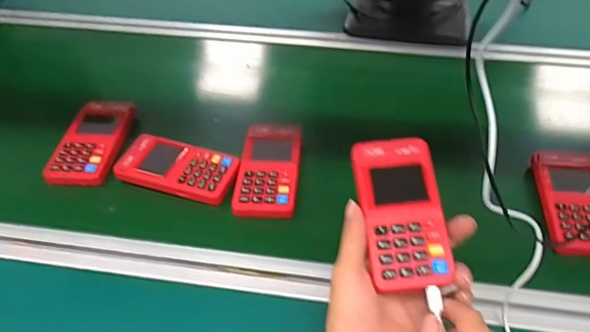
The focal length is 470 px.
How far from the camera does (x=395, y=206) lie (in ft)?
1.341

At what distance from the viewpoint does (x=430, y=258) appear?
0.387m

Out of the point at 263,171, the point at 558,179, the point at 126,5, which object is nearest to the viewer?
the point at 263,171

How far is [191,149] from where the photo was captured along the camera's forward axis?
58.7 centimetres

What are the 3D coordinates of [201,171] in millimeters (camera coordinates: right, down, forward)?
(-110, 6, 561)

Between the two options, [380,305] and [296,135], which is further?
[296,135]

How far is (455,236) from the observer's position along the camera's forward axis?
0.399 meters

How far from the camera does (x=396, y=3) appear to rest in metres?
0.816

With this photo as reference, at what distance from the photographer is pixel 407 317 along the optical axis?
390mm

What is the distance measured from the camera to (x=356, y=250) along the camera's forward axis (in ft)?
1.290

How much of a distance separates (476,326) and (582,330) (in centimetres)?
31.5

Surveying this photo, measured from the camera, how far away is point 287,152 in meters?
0.578

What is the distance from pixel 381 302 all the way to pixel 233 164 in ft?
0.842

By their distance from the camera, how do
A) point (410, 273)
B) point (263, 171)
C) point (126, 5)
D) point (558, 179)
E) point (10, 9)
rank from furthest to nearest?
point (126, 5)
point (10, 9)
point (558, 179)
point (263, 171)
point (410, 273)

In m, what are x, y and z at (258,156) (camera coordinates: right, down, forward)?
(-0.043, -0.011, 0.575)

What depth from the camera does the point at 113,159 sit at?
0.592 meters

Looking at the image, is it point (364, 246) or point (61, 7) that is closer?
point (364, 246)

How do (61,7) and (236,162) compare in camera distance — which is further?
(61,7)

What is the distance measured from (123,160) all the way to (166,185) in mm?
64

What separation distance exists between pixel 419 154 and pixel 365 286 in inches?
5.14

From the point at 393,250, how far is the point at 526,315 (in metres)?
0.331

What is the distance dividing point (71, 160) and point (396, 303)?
41.9 centimetres

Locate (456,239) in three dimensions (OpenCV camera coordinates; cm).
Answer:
(14.0, 6.4, 40.0)
